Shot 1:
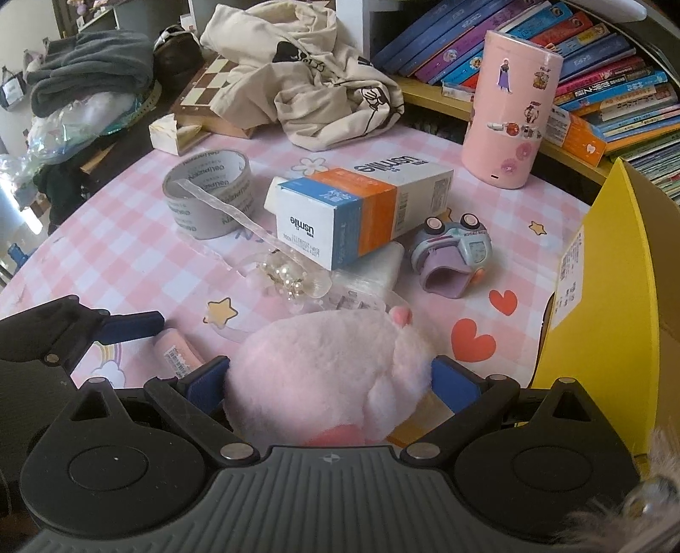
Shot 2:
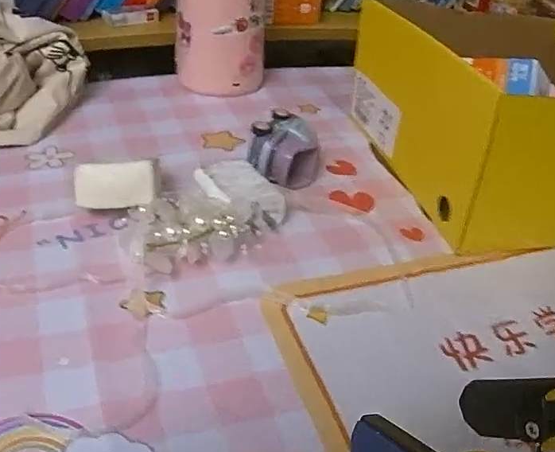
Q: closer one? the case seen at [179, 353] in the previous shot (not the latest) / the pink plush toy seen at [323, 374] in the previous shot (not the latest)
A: Between the case seen at [179, 353] in the previous shot (not the latest) and the pink plush toy seen at [323, 374] in the previous shot (not the latest), the lens is nearest to the pink plush toy.
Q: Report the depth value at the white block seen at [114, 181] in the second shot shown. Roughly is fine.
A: The white block seen at [114, 181] in the second shot shown is at a depth of 15 in.
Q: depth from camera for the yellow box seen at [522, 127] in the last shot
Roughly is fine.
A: The camera sees the yellow box seen at [522, 127] in the last shot at a depth of 13 in.
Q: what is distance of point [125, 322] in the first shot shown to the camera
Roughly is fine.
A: The image puts point [125, 322] in the first shot shown at a depth of 7 in.
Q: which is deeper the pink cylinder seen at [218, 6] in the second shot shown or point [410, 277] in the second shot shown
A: Of the pink cylinder seen at [218, 6] in the second shot shown and point [410, 277] in the second shot shown, the one sitting further away is the pink cylinder seen at [218, 6] in the second shot shown.
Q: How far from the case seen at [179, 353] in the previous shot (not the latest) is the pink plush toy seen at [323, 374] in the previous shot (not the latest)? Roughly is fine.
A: Taking depth into account, the pink plush toy seen at [323, 374] in the previous shot (not the latest) and the case seen at [179, 353] in the previous shot (not the latest) are 5 in apart.
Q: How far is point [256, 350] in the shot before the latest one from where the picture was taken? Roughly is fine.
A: The z-distance from the camera to point [256, 350] in the shot before the latest one is 5 in.
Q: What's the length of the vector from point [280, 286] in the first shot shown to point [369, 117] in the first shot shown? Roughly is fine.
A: The straight-line distance between point [280, 286] in the first shot shown and point [369, 117] in the first shot shown is 10 in.
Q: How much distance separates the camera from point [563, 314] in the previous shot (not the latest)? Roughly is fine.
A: In camera coordinates, point [563, 314] in the previous shot (not the latest) has a depth of 7 in.
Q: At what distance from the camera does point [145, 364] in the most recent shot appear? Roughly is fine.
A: The distance from the camera to point [145, 364] in the most recent shot is 11 in.
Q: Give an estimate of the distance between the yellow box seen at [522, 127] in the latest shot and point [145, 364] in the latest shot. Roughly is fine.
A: The estimated distance from point [145, 364] in the latest shot to the yellow box seen at [522, 127] in the latest shot is 10 in.
